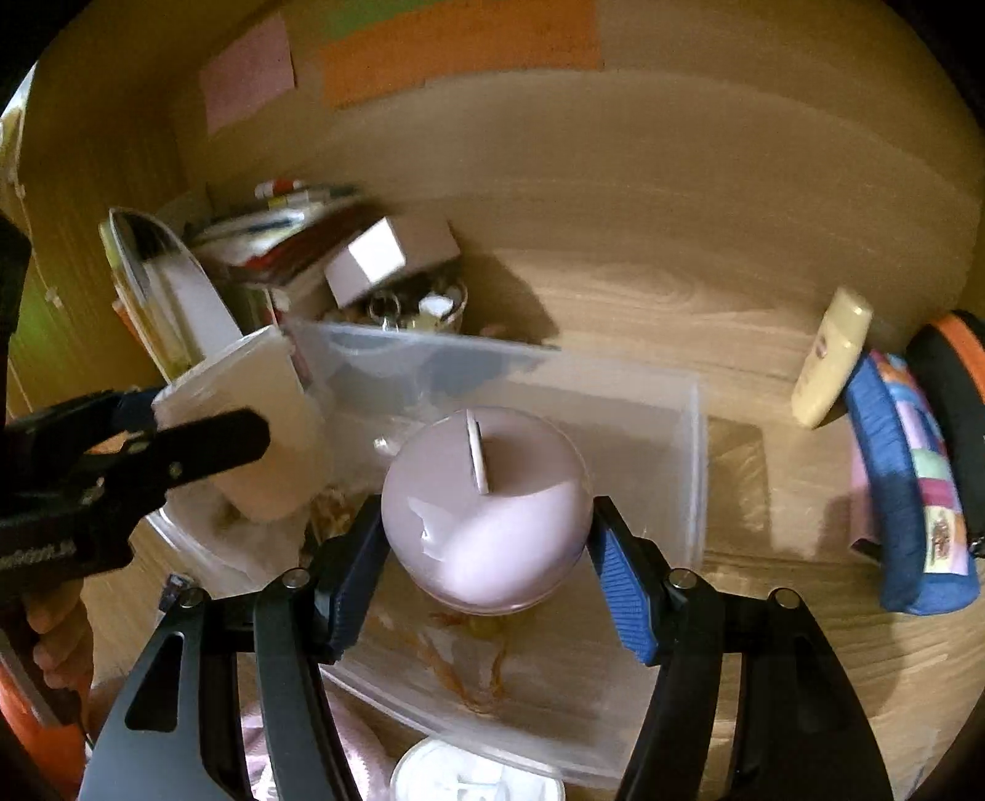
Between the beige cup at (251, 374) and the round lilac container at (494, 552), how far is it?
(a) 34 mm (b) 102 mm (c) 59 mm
b
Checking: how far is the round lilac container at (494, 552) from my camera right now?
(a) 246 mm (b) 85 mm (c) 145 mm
b
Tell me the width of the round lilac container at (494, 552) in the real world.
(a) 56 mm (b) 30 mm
a
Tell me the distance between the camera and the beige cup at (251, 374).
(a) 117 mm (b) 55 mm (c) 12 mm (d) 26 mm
a
